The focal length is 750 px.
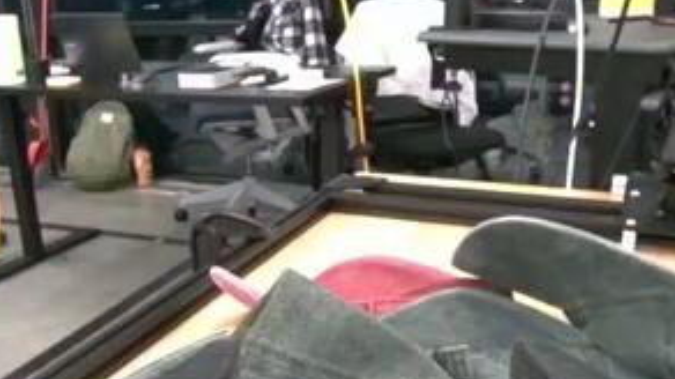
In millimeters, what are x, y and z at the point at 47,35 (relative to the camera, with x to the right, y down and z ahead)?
(-965, -508, 2486)

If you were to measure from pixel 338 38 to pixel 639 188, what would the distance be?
2083mm

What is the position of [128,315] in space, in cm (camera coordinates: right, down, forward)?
(-15.0, 9.0, 52.4)

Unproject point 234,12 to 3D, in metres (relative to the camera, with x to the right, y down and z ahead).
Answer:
(-0.469, -0.791, 3.418)

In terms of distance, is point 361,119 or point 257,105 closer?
point 257,105

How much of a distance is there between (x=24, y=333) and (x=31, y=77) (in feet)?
2.538

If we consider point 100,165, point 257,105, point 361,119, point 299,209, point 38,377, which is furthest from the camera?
point 100,165

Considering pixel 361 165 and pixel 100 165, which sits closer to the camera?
pixel 361 165

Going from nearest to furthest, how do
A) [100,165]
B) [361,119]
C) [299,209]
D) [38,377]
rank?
[38,377], [299,209], [361,119], [100,165]

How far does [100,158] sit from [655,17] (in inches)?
102.23

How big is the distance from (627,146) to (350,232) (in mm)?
614

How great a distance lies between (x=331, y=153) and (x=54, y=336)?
967 millimetres

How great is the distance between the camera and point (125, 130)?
340.8 centimetres

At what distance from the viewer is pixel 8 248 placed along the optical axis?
2.623 m

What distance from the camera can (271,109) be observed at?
7.335 ft

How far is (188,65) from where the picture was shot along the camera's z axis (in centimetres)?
221.3

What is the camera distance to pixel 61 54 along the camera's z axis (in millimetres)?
2406

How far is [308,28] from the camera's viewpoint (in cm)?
268.9

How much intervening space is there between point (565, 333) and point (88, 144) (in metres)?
3.232

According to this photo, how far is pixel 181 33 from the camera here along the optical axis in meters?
3.408

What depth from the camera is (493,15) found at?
1.422 metres

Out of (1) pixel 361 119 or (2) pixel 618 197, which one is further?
(1) pixel 361 119

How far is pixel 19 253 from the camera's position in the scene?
2602 millimetres
